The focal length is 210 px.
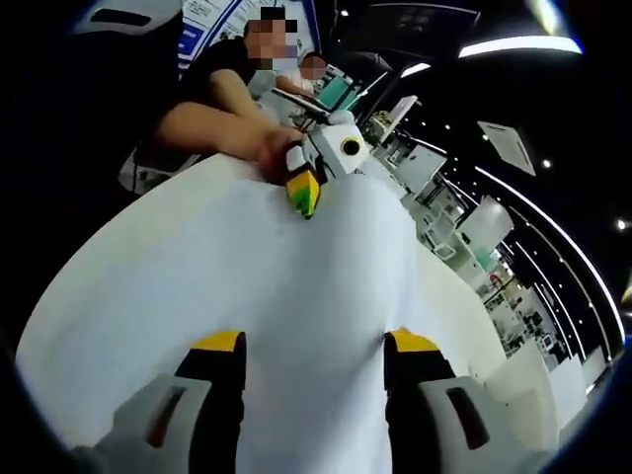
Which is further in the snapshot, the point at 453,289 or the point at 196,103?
the point at 453,289

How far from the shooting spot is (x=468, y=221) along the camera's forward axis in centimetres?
470.4

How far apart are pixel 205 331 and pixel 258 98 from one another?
213.4 cm

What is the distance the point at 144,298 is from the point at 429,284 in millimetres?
494

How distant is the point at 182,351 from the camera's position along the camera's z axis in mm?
96

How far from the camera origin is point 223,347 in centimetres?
8.3

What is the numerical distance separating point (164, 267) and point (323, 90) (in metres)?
1.597

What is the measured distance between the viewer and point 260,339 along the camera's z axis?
0.129 meters

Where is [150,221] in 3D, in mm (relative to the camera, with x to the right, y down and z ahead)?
(-146, -16, 141)

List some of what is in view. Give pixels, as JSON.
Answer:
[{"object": "papers", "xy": [296, 276]}]

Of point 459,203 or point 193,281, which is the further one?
point 459,203

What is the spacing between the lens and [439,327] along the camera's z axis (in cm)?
30.6

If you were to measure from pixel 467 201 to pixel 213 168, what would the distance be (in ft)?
21.684

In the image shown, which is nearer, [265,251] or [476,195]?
[265,251]

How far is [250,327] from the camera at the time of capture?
136 millimetres

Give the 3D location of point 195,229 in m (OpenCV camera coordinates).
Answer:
(-0.111, -0.009, 0.170)

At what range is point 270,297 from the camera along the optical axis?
0.154 metres

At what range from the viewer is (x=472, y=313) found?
50.4 centimetres
